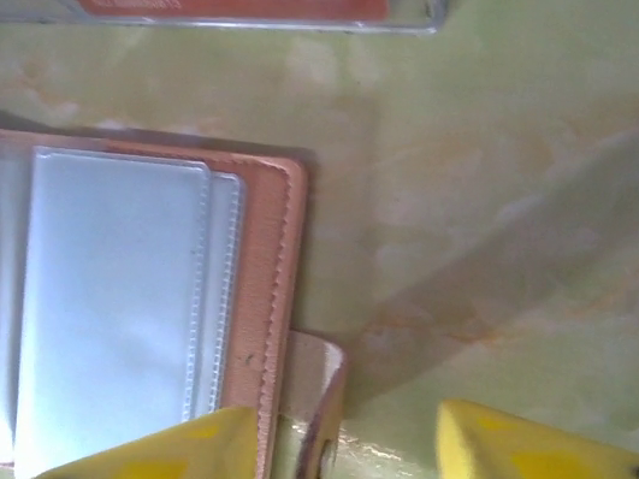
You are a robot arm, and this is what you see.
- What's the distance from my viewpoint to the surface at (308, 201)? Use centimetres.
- 11.3 cm
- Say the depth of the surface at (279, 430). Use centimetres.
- 12.0 cm
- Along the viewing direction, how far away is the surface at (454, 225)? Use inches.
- 4.0 in
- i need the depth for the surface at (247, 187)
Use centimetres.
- 11.9 cm
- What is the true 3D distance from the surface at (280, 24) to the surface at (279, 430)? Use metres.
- 0.101 m
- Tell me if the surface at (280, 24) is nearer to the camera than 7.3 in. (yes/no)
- yes
